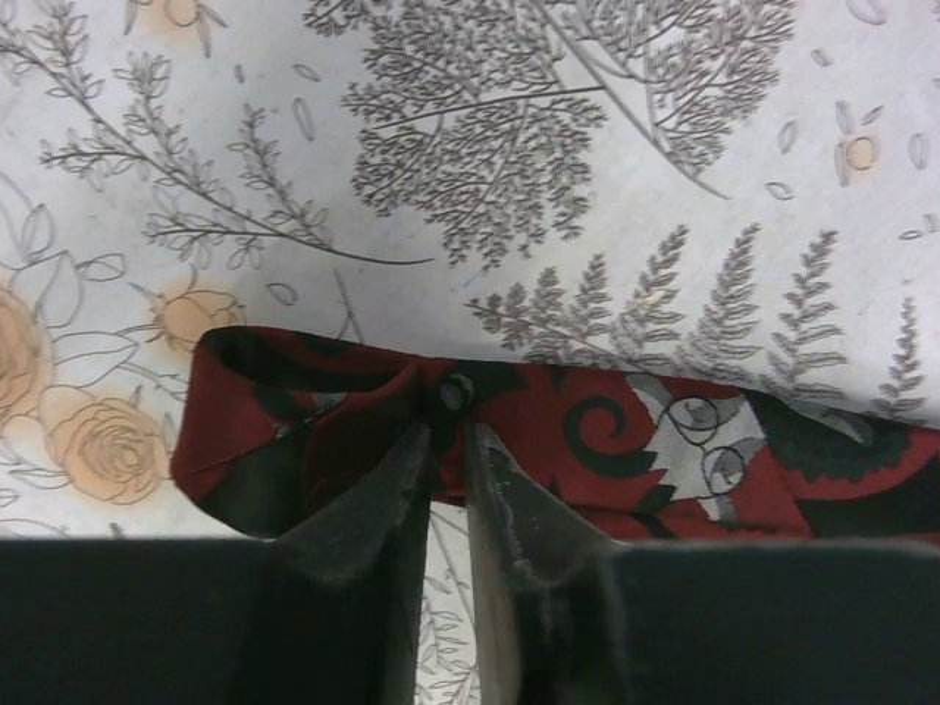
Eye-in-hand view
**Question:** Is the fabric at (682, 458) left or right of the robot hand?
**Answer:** right

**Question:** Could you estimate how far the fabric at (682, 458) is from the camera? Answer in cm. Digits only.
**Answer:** 15.0

